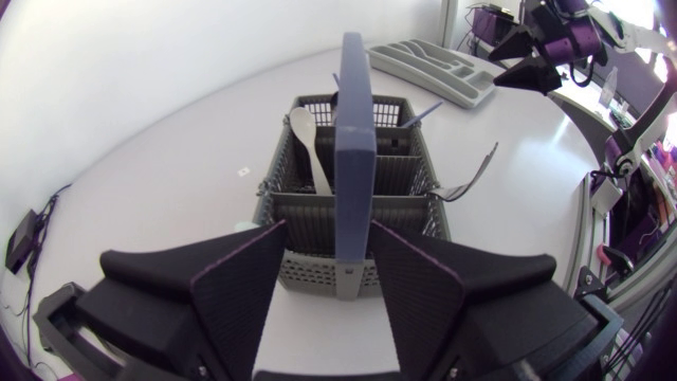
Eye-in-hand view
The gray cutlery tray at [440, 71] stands 0.06 meters high.
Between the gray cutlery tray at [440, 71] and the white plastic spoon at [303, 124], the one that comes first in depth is the white plastic spoon.
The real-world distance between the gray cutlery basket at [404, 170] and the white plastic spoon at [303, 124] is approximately 0.12 meters.
